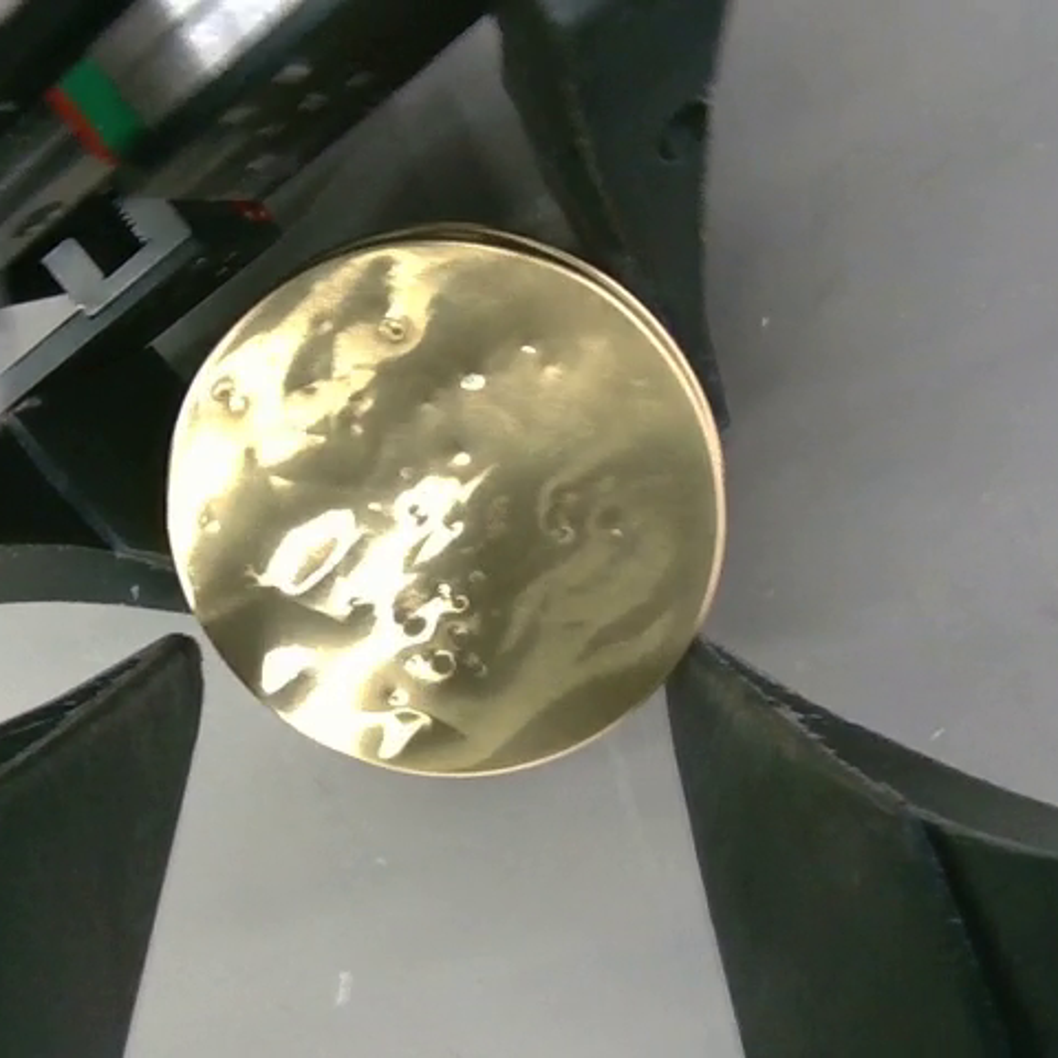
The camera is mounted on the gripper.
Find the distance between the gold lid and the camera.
approximately 12.2cm
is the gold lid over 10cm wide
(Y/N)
N
